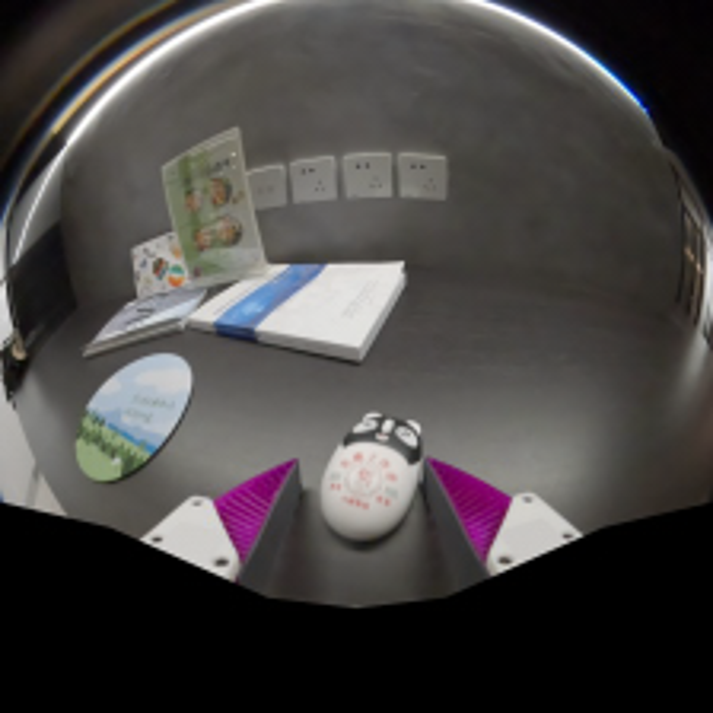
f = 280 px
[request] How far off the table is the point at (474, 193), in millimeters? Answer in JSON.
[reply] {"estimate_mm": 167}
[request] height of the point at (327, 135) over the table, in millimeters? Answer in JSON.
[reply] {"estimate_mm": 287}
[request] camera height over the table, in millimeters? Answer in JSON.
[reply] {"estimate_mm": 190}
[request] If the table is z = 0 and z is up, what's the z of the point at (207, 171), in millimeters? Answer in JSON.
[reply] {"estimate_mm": 262}
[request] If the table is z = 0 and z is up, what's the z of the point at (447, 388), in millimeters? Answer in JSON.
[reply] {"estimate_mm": 0}
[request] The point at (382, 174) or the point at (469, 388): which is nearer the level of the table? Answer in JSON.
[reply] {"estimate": "point at (469, 388)"}
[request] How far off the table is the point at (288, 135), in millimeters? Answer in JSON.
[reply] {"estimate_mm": 302}
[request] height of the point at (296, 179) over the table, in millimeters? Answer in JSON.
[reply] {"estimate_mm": 201}
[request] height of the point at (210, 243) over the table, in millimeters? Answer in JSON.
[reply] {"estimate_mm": 108}
